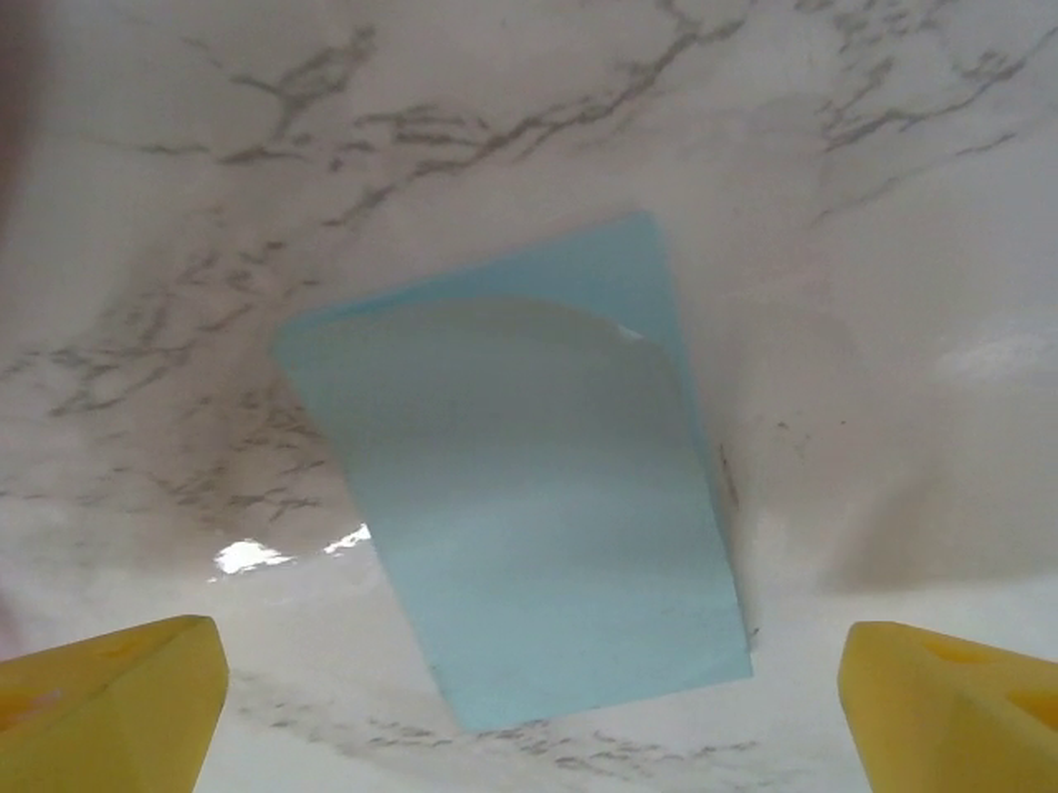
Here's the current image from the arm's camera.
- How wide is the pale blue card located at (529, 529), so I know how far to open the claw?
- 5 cm
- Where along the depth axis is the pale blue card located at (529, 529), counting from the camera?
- 10 cm
